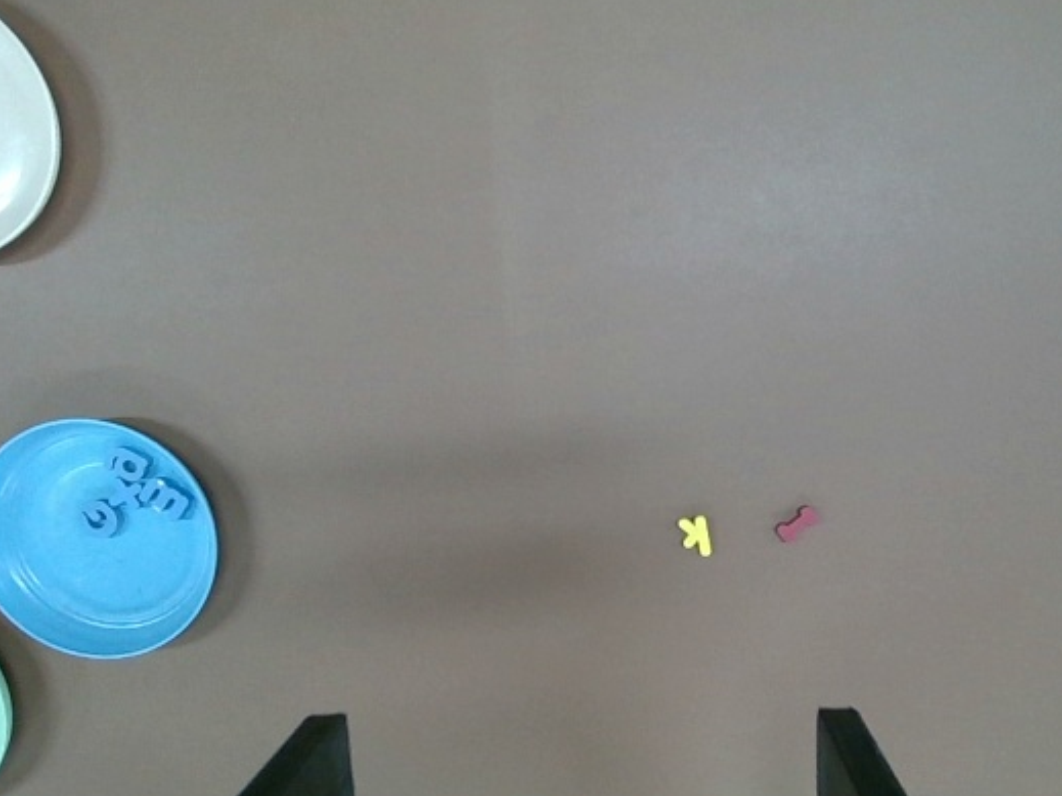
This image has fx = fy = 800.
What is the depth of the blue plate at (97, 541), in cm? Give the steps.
True span: about 19.9 cm
Edge pixels: (97, 420), (97, 657)
Span in pixels = 657 - 420 = 237 px
Depth = focal length * true span / span in pixels = 800 * 19.9 / 237 = 67.2 cm
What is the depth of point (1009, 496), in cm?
63.6
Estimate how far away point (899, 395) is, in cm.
62.4
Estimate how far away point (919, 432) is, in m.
0.629
